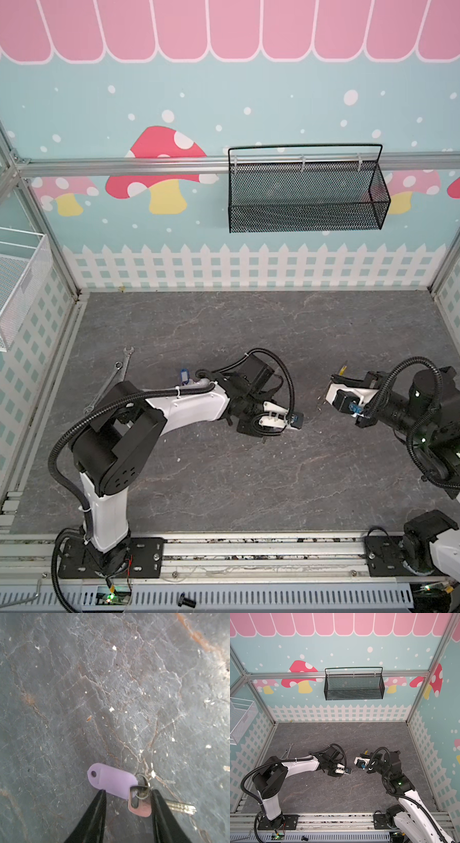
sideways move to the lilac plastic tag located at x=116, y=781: left by 9 mm
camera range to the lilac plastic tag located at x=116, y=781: 116 mm
